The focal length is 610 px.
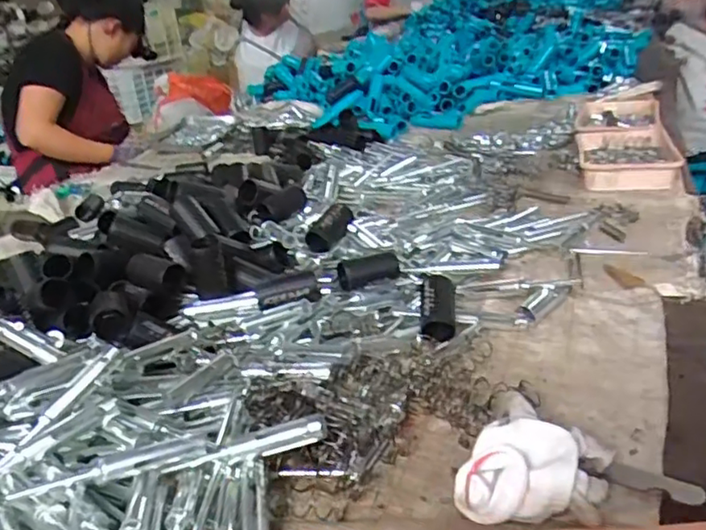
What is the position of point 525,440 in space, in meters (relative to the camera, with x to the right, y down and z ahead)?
(0.121, 0.123, 0.430)

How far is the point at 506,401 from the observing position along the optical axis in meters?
0.46

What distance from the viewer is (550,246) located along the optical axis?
2.481 feet

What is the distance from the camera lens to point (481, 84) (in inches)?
55.57

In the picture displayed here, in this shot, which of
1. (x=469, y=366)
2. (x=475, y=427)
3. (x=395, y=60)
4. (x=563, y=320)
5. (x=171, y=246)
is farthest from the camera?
(x=395, y=60)

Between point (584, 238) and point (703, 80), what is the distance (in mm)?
1259

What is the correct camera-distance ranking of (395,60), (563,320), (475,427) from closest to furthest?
(475,427), (563,320), (395,60)

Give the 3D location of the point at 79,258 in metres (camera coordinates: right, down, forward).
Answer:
(-0.303, -0.007, 0.678)

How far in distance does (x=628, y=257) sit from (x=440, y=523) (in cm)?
43.6

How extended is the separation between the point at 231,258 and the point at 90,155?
119.3 centimetres

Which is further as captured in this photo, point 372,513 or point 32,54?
point 32,54

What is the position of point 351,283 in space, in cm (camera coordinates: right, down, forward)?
(-0.2, 2.0, 63.8)

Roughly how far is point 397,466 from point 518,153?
2.478 feet

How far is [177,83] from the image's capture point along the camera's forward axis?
260.1 cm

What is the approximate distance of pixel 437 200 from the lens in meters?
0.92

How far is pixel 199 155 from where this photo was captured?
139.3cm

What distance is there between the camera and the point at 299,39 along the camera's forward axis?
2777 millimetres

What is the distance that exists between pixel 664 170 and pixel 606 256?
257 mm

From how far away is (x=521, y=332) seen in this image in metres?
0.61

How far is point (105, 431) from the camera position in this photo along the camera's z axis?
19.02 inches

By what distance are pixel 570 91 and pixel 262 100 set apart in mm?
871

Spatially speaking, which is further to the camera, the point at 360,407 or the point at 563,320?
the point at 563,320

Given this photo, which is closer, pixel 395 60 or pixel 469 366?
pixel 469 366
